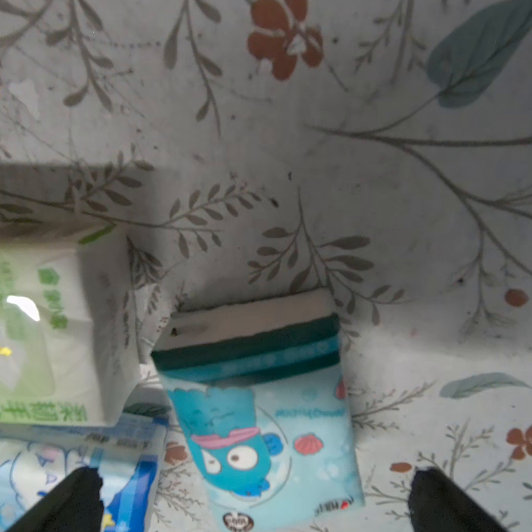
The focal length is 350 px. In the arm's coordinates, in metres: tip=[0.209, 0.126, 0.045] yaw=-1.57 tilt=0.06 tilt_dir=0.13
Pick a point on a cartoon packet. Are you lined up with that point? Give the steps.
Cartoon packet: pixel (263, 434)
Going straight down, the gripper lands at: (263, 447)
Error right in the picture ≈ 0.000 m
Error up in the picture ≈ 0.004 m
Picture right, in the arm's axes = (cos(yaw), sin(yaw)) = (cos(-1.57), sin(-1.57)) = (0.001, -1.000)
Picture up, in the arm's axes = (-sin(yaw), cos(yaw)) = (1.000, 0.001)
Move = error right × picture right + error up × picture up = 0.000 × (0.001, -1.000) + 0.004 × (1.000, 0.001) = (0.004, 0.000) m
New position = tip + move = (0.209, 0.126) + (0.004, 0.000) = (0.213, 0.126) m
Length of the move = √(0.004² + 0.000²) = 0.004 m
Lined up (within 0.02 m)? 0.004 < 0.02, so yes
